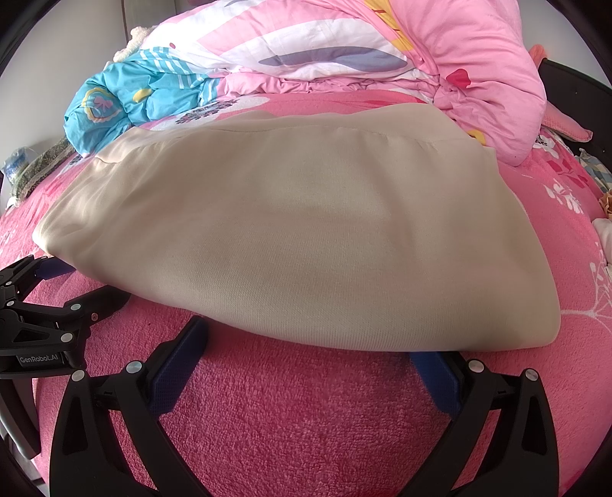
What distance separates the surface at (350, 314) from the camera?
Seen from the camera, the surface at (350, 314) lies at a depth of 7.8 centimeters.
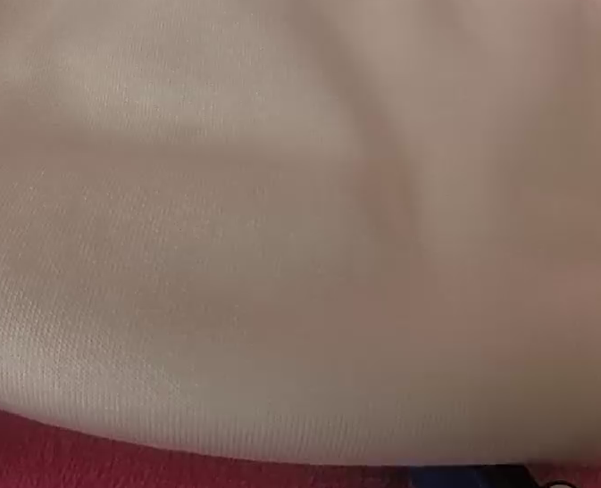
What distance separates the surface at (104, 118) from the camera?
Seen from the camera, the surface at (104, 118) lies at a depth of 10.8 centimeters.
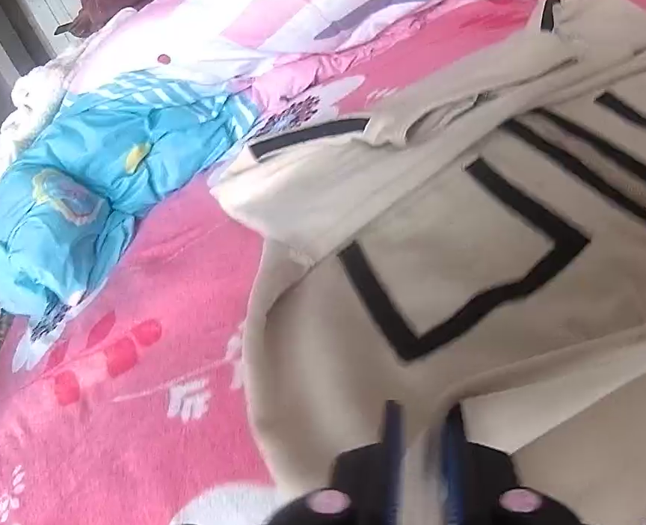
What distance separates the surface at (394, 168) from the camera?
Seen from the camera, the surface at (394, 168) lies at a depth of 33.2 centimeters.
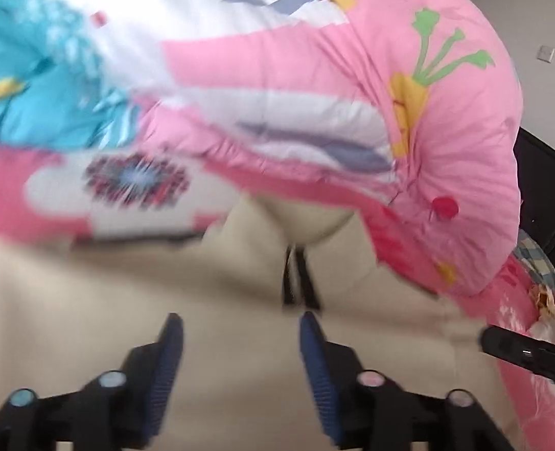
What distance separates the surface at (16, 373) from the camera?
Seen from the camera, the surface at (16, 373) lies at a depth of 11.4 centimeters.
